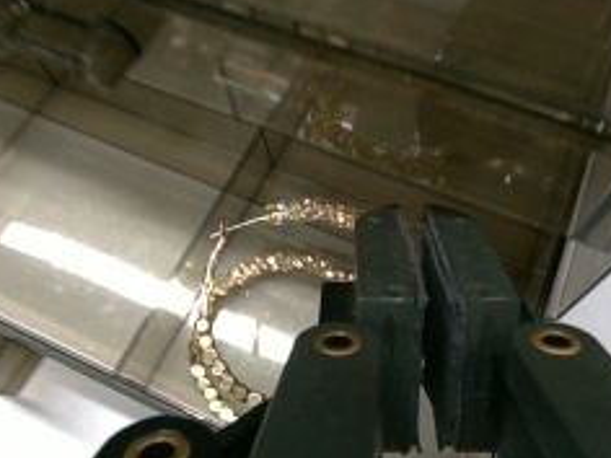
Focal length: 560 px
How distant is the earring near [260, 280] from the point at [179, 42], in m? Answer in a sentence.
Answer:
They're about 0.06 metres apart.
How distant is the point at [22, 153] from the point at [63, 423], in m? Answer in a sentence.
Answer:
They're about 0.08 metres apart.
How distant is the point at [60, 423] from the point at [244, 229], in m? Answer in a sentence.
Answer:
They're about 0.06 metres apart.
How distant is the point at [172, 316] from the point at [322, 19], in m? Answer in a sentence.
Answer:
They're about 0.09 metres apart.
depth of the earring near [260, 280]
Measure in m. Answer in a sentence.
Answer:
I'd say 0.15 metres.
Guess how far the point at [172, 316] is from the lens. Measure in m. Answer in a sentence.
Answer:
I'd estimate 0.14 metres.
